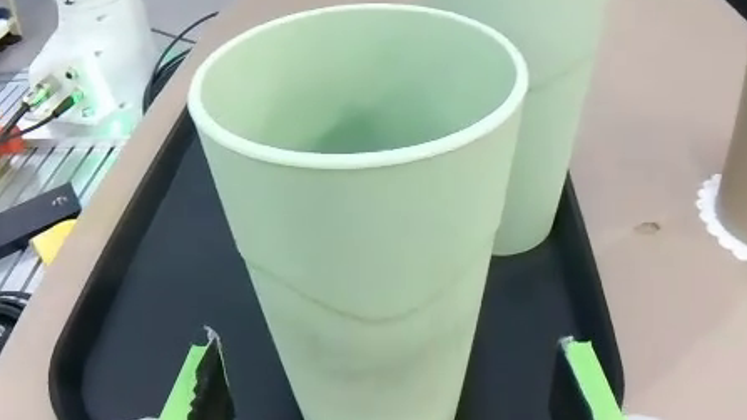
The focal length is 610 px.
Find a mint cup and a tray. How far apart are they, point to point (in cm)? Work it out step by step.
Mint cup: pixel (358, 126), depth ≈ 20.7 cm
Tray: pixel (167, 280), depth ≈ 31.6 cm
Difference in the image plane ≈ 12.9 cm
Depth difference = 31.6 − 20.7 = 10.9 cm
Distance = √(difference in the image plane² + depth difference²) = √(12.9² + 10.9²) = 16.9 cm
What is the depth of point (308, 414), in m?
0.220
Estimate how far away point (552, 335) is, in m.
0.275
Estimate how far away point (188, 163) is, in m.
0.400
